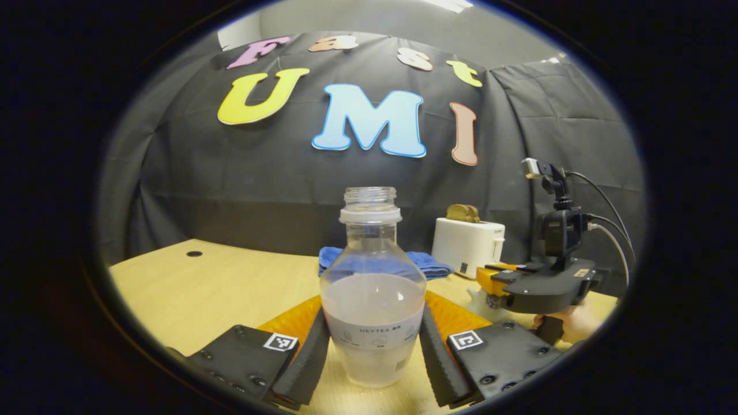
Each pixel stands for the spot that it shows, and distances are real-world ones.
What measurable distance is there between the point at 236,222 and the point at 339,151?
0.446 m

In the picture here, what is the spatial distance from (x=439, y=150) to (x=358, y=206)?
0.620 m

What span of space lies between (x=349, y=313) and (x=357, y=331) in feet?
0.045

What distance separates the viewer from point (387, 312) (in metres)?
0.080

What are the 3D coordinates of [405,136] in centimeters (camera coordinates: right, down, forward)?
(12.4, -29.4, 57.4)

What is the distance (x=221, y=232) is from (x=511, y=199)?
118.4cm

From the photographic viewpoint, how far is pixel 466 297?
0.325 meters

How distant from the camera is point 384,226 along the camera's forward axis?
3.81 inches

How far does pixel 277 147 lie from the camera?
0.525 m

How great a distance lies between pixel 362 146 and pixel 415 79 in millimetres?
486

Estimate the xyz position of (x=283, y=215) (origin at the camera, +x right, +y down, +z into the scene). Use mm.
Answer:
(-266, 12, 532)

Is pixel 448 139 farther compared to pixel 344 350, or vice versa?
pixel 448 139

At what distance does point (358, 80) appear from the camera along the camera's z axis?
55.5 centimetres

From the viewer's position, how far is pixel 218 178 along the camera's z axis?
19.53 inches

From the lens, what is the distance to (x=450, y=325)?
0.256 feet

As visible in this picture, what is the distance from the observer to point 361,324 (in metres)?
0.078

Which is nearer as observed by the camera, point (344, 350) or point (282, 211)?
point (344, 350)

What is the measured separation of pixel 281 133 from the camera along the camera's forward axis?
0.526 metres

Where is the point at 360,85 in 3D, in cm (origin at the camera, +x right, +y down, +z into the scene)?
(-3.4, -55.7, 55.6)

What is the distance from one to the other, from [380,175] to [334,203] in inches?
6.91

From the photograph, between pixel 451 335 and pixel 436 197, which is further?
pixel 436 197
